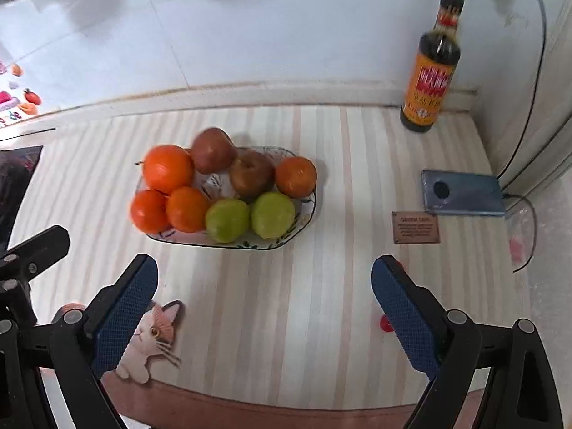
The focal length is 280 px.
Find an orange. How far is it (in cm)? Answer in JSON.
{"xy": [168, 169], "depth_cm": 37.4}
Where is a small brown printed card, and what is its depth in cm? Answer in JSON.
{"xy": [410, 226], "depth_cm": 35.7}
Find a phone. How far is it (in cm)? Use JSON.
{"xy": [451, 193], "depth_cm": 36.2}
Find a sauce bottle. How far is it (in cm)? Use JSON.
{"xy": [438, 54], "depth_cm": 29.7}
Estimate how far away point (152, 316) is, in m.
0.344
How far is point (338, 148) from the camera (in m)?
0.438
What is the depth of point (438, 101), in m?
0.359
